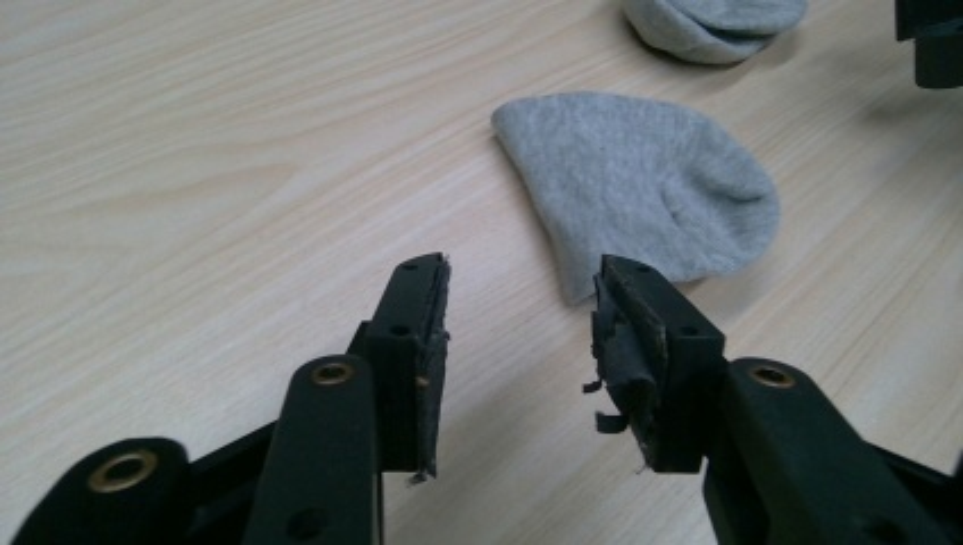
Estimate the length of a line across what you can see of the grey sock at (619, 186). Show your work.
True size ≈ 7.4 cm
Edges: (534, 203), (753, 161)
Size in the image = √((753 - 534)² + (203 - 161)²) = 223 px
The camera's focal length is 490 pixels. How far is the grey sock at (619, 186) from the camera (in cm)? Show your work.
Distance from the camera = focal length · true size / size in the image = 490 · 7.4 / 223 = 16.3 cm
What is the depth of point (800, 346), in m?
0.151
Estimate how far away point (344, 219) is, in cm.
16.0
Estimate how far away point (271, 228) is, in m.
0.155
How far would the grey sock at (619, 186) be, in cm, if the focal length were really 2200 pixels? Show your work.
Distance from the camera = focal length · true size / size in the image = 2200 · 7.4 / 223 = 73.0 cm
